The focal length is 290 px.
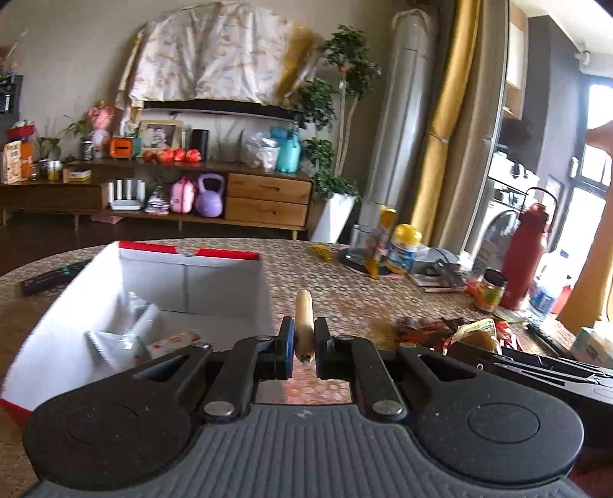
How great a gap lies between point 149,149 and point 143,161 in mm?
171

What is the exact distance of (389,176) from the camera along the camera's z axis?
66.24 inches

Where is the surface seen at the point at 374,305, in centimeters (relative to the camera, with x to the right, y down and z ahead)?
(12.7, 9.0, 50.9)

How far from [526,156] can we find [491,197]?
0.704 meters

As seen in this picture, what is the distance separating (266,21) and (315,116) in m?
0.736

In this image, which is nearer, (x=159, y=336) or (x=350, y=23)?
(x=159, y=336)

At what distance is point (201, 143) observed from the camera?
66.04 inches

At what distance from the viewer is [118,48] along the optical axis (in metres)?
1.263

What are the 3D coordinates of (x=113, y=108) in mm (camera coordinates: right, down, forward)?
(-1286, -994, 1430)

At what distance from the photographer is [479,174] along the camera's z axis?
140.7 centimetres

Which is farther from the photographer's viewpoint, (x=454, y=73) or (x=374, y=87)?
(x=374, y=87)

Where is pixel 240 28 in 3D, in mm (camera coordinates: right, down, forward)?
(-395, -1400, 1326)

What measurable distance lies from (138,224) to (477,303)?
6.341ft

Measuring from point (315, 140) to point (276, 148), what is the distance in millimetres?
272

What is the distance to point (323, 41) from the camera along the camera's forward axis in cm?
148.0

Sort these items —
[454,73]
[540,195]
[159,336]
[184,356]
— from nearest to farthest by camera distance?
[184,356]
[159,336]
[454,73]
[540,195]

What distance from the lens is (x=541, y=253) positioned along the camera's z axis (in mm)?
513

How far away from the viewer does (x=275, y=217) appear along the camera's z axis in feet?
5.667

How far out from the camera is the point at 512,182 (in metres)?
1.564

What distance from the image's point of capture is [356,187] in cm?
187.6

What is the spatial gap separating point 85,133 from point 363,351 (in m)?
2.167

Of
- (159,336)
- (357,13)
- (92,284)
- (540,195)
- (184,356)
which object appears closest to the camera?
(184,356)

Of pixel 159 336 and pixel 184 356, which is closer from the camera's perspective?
pixel 184 356
